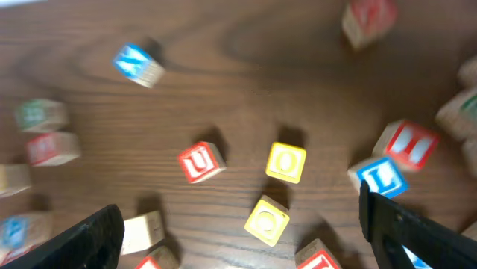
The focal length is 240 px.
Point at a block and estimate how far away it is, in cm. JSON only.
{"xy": [203, 164], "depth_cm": 22.9}
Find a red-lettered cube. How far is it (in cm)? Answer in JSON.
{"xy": [408, 143], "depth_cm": 19.8}
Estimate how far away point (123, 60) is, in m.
0.260
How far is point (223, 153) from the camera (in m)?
0.258
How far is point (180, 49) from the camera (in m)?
0.282
